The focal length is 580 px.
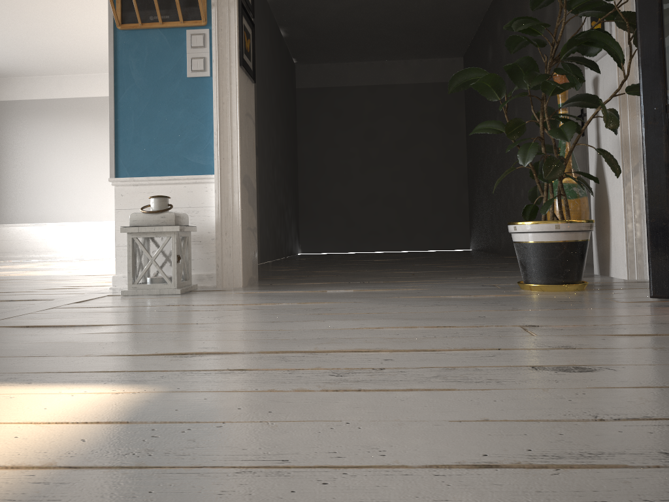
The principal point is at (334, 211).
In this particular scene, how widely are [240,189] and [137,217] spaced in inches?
21.5

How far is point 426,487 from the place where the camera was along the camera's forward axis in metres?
0.58

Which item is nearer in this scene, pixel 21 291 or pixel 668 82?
pixel 668 82

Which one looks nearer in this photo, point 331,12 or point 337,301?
point 337,301

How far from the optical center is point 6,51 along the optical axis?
8215 mm

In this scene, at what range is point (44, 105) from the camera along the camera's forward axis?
942cm

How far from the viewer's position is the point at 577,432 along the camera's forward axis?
721 millimetres

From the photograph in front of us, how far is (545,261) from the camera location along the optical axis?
2.42 meters

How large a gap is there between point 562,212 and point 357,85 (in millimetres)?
6842

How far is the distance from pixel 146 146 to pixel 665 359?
2666mm

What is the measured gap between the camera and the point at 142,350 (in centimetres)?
133

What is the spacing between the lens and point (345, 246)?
9.01 metres

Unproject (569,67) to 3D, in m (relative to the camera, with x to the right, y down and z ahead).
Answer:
(1.07, -0.65, 2.63)

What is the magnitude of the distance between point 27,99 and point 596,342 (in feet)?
33.2

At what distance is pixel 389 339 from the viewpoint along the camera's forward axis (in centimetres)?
138

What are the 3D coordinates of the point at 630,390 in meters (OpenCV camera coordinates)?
(0.46, 0.28, 0.90)

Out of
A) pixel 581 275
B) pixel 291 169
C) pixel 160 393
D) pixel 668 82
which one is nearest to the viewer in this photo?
pixel 160 393

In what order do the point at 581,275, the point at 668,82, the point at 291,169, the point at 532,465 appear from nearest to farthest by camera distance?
the point at 532,465 < the point at 668,82 < the point at 581,275 < the point at 291,169

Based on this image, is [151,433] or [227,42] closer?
[151,433]

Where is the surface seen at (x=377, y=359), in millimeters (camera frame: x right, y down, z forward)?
(87, 301, 1174)

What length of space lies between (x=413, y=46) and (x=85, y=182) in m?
5.59

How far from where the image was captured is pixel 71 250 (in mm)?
9285

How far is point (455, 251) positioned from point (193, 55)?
5663 mm
